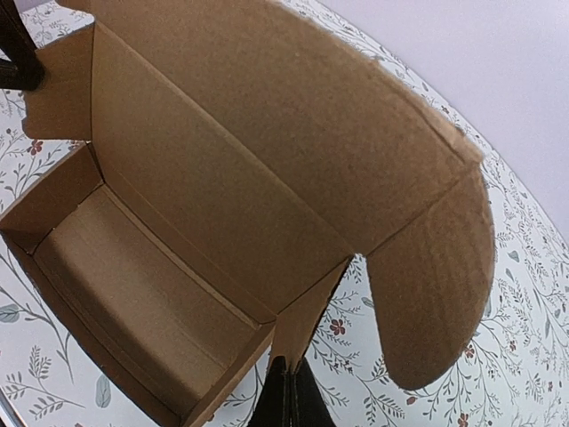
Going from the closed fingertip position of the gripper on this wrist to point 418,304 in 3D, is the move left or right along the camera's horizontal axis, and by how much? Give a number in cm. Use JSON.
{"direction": "right", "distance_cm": 3.7}

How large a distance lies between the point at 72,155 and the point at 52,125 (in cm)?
3.1

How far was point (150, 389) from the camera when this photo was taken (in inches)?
6.61

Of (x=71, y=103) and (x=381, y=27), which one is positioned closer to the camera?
(x=71, y=103)

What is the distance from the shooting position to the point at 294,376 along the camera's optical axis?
7.5 centimetres

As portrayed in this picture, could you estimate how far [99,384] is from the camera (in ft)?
0.527

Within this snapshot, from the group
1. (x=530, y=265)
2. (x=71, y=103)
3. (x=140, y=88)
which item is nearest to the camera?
(x=140, y=88)

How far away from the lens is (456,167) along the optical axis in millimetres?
62

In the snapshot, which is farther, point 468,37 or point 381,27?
point 381,27

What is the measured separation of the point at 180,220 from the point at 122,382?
11.8cm

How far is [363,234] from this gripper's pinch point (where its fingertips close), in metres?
0.051

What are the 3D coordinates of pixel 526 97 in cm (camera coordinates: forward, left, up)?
(37.6, -40.8, 19.3)

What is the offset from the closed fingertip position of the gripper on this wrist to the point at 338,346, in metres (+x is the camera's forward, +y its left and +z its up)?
(0.134, -0.041, -0.056)

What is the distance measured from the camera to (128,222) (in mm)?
213

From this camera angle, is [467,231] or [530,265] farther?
[530,265]

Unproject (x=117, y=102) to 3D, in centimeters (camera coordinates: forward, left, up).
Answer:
(13.5, 8.8, 5.7)

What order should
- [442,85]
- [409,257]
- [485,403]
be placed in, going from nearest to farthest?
[409,257], [485,403], [442,85]

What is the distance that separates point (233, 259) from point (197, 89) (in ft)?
0.312

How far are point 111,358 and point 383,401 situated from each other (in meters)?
0.216

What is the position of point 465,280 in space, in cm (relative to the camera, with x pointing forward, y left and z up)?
(6.4, -4.4, -1.7)

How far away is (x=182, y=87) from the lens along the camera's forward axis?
102mm

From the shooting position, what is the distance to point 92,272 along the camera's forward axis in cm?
19.0

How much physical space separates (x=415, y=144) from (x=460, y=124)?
1.639 feet

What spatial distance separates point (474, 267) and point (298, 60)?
0.067 metres

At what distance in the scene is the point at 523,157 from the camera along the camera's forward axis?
434 mm

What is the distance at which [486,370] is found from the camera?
25.2 cm

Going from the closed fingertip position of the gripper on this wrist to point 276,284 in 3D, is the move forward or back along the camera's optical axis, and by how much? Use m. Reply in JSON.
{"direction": "forward", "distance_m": 0.060}
